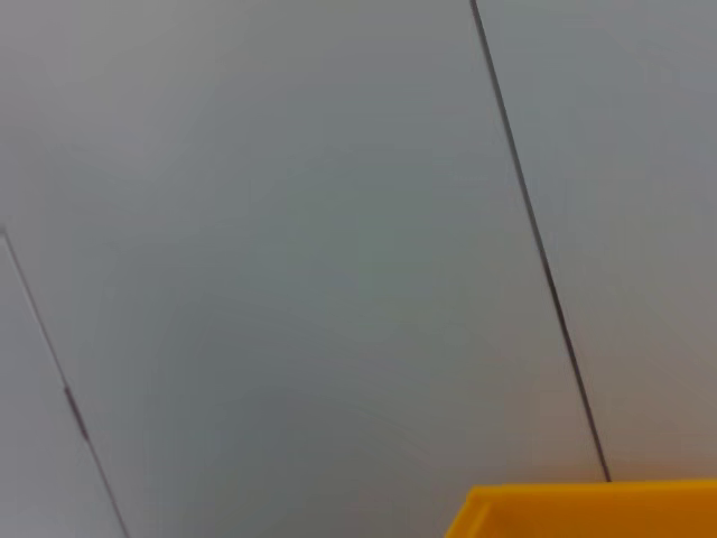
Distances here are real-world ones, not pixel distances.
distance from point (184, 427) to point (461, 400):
22.3 centimeters.
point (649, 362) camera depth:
34.4 centimeters.
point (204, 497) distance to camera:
51.1 centimeters.
